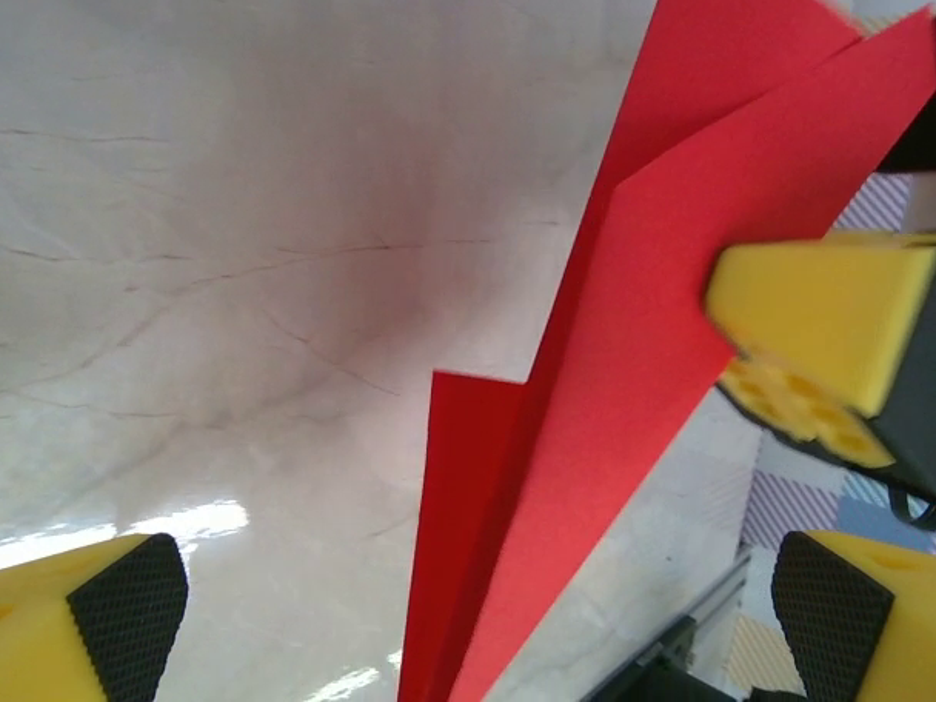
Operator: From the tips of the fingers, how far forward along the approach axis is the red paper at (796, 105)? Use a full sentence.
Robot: Depth-wise, along the approach, the red paper at (796, 105) lies in front of the fingers by 0.070 metres.
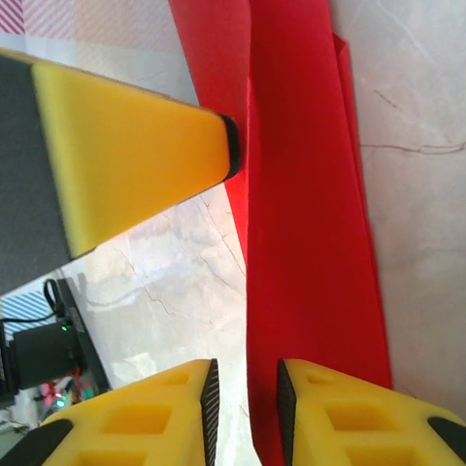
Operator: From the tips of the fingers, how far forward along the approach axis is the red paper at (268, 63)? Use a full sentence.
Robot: Depth-wise, along the approach, the red paper at (268, 63) lies in front of the fingers by 0.030 metres.
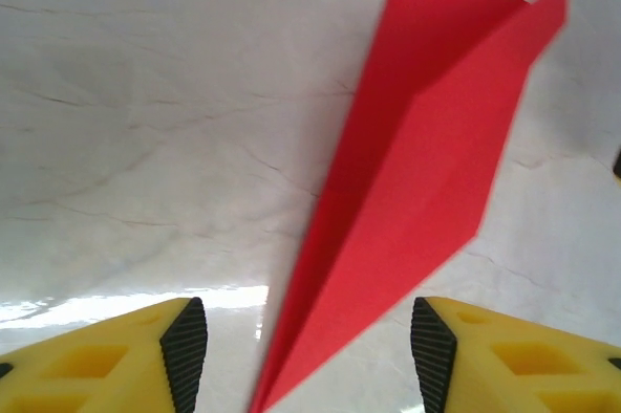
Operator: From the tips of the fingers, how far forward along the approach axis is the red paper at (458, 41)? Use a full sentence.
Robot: Depth-wise, along the approach, the red paper at (458, 41) lies in front of the fingers by 0.111 metres.
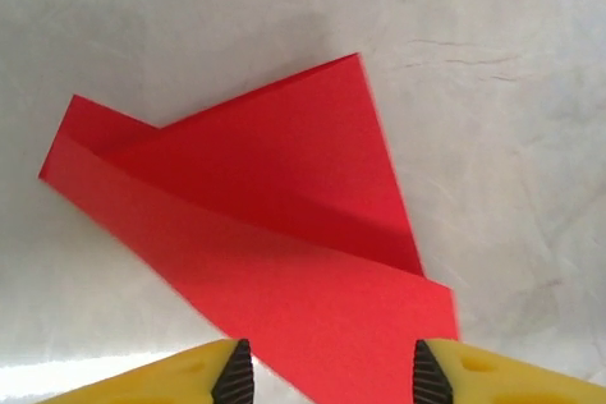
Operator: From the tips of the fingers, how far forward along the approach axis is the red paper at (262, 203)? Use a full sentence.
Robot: Depth-wise, along the approach, the red paper at (262, 203) lies in front of the fingers by 0.038 metres.
